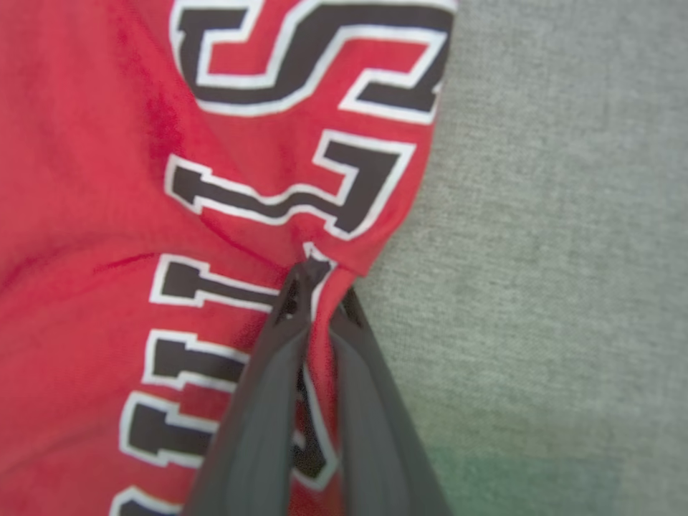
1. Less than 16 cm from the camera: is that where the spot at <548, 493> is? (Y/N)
Y
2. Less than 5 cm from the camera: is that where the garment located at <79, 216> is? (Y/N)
N
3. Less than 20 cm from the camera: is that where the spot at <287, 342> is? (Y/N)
Y
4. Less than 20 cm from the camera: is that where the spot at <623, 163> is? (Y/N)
Y
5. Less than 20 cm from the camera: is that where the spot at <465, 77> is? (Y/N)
Y
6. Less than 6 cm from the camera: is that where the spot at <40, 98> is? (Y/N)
N
